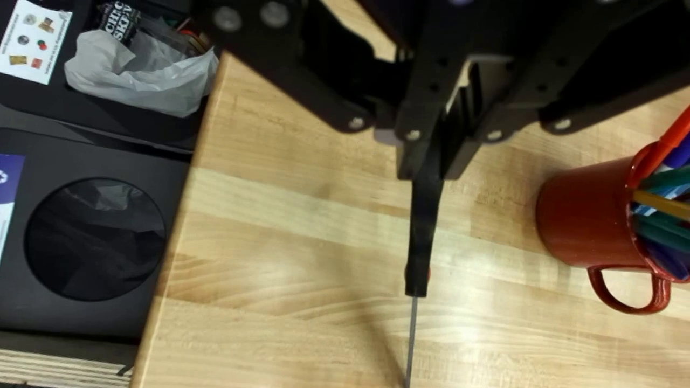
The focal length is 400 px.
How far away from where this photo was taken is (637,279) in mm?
274

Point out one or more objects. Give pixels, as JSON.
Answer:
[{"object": "scissors", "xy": [423, 231]}]
